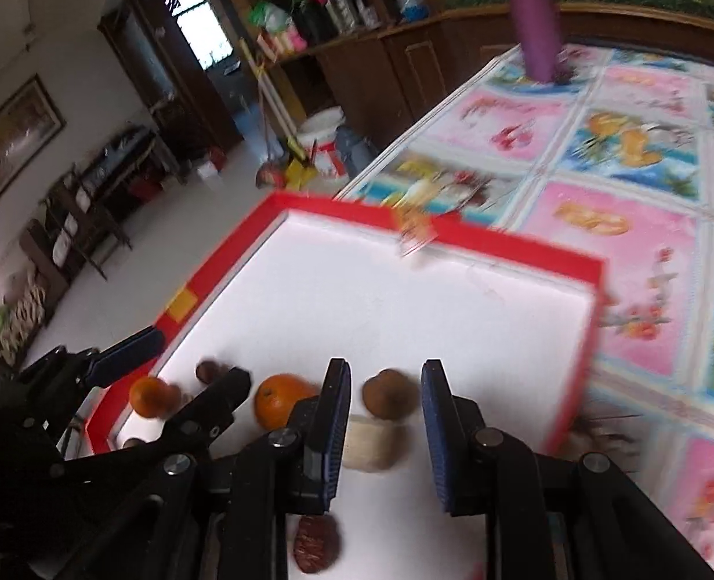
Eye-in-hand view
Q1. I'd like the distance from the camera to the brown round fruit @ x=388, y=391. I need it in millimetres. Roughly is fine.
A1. 155 millimeters

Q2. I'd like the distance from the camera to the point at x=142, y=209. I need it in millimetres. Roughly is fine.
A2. 3337 millimeters

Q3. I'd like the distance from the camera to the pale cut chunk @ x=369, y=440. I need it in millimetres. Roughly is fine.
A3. 141 millimeters

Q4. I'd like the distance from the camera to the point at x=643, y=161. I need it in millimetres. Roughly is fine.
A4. 207 millimeters

